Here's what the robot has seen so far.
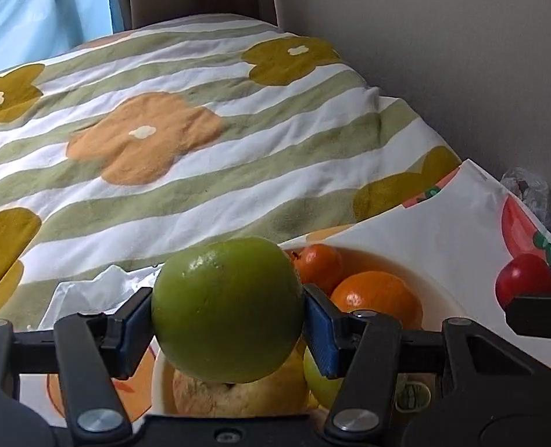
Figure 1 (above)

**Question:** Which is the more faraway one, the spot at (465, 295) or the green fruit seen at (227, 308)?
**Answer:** the spot at (465, 295)

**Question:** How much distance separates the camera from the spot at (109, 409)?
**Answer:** 6.4 centimetres

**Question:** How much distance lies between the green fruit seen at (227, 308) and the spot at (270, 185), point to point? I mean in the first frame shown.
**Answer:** 55.5 centimetres

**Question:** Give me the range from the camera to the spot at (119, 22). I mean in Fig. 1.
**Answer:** 130.6 centimetres

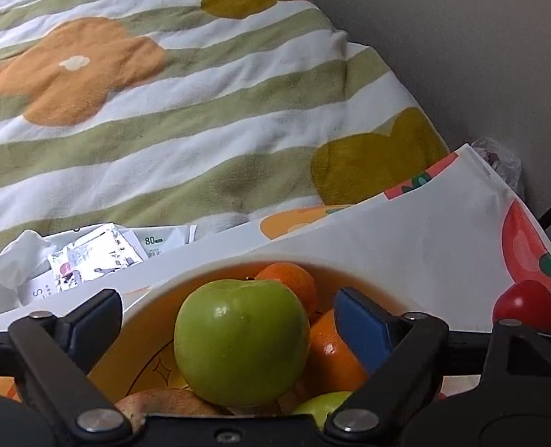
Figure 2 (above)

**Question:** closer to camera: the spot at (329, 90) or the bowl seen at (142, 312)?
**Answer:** the bowl seen at (142, 312)

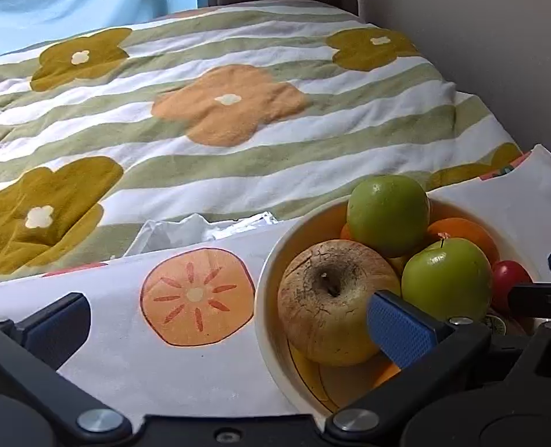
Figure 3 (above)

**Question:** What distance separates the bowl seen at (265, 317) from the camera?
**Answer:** 25.6 centimetres

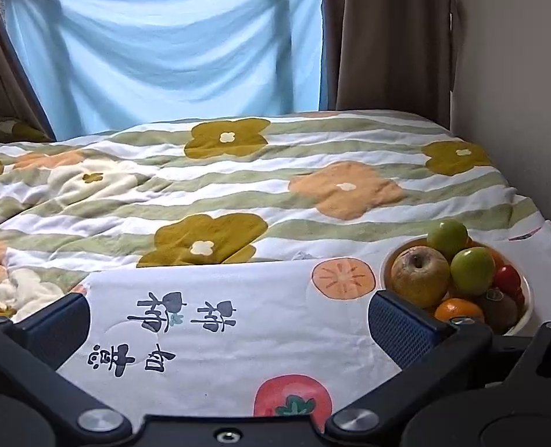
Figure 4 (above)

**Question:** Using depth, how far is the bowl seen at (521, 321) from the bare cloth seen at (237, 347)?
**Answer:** 33.1 centimetres

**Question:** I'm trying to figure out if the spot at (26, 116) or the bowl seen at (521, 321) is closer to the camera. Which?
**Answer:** the bowl seen at (521, 321)

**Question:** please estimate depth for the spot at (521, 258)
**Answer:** 57.7 centimetres

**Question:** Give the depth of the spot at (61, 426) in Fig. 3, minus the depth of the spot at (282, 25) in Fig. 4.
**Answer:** -159.7 centimetres

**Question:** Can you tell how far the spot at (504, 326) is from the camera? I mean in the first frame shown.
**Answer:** 29.4 centimetres

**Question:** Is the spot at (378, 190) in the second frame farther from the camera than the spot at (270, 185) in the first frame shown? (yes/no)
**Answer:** no

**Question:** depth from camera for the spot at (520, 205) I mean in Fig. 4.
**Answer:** 97.5 centimetres

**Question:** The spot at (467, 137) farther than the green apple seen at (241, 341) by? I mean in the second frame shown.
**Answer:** 67.6 centimetres

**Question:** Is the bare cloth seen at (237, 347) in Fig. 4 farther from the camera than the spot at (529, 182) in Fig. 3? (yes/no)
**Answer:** yes

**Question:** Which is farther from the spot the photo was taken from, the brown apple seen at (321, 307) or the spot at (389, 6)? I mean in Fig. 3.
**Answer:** the spot at (389, 6)

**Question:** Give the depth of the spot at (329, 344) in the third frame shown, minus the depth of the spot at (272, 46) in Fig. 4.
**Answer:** -147.1 centimetres

